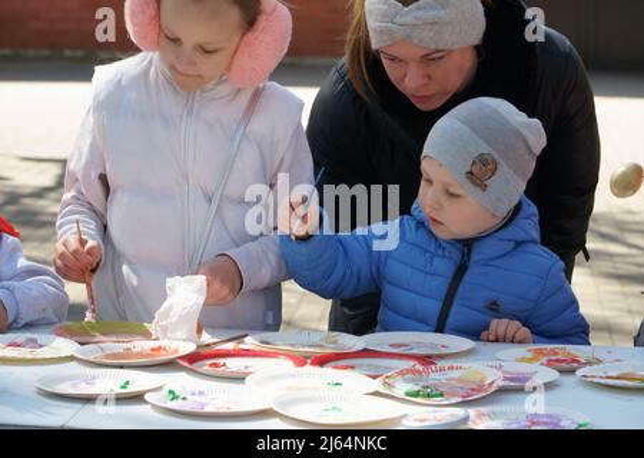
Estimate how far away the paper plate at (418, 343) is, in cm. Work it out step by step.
Opposite edges: (361, 340), (475, 345)
Physical size ≈ 24.5 cm
Size in the image = √((475 - 361)² + (345 - 340)²) = 114 px
Focal length ≈ 1350 px
Distance = focal length · physical size / size in the image = 1350 · 24.5 / 114 = 290.1 cm
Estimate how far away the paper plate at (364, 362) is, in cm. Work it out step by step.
Opposite edges: (310, 360), (434, 363)
Physical size ≈ 25.5 cm
Size in the image = √((434 - 310)² + (363 - 360)²) = 124 px
Distance = focal length · physical size / size in the image = 1350 · 25.5 / 124 = 277.6 cm
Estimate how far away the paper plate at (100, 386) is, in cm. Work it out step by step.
Opposite edges: (36, 383), (164, 383)
Physical size ≈ 24.3 cm
Size in the image = 164 - 36 = 128 px
Distance = focal length · physical size / size in the image = 1350 · 24.3 / 128 = 256.3 cm
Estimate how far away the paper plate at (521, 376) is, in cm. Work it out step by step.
Opposite edges: (475, 364), (558, 372)
Physical size ≈ 16.1 cm
Size in the image = √((558 - 475)² + (372 - 364)²) = 83 px
Distance = focal length · physical size / size in the image = 1350 · 16.1 / 83 = 261.9 cm
